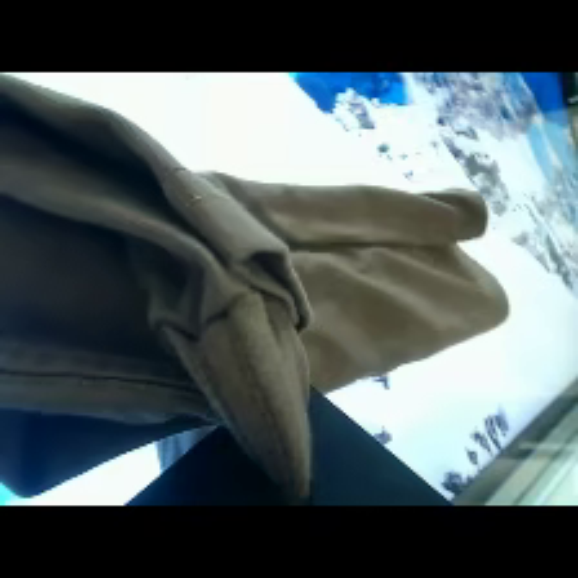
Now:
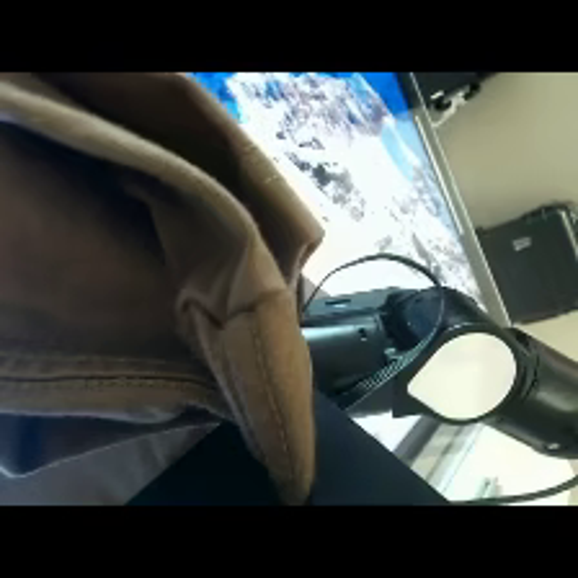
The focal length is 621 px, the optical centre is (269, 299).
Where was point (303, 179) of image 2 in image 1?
[455, 166]
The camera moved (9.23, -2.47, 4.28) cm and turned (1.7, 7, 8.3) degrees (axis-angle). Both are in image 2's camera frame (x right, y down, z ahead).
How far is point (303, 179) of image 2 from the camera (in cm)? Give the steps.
In image 1: (455, 166)
Lens distortion: small
With the camera's turn undone = (455, 166) rotated by (-1.7, -7, -8.3) degrees = (355, 169)
Shift in x = 355 - 303 = 52 px
Pixels from centre = 355 - 269 = 86 px
Depth = (focal length · move right - pixels from centre · move ahead) / shift = (621 · 9.23 - 86 · 4.28) / 52 = (5731.83 - 368.08) / 52 = 5363.75 / 52 = 103.1 cm
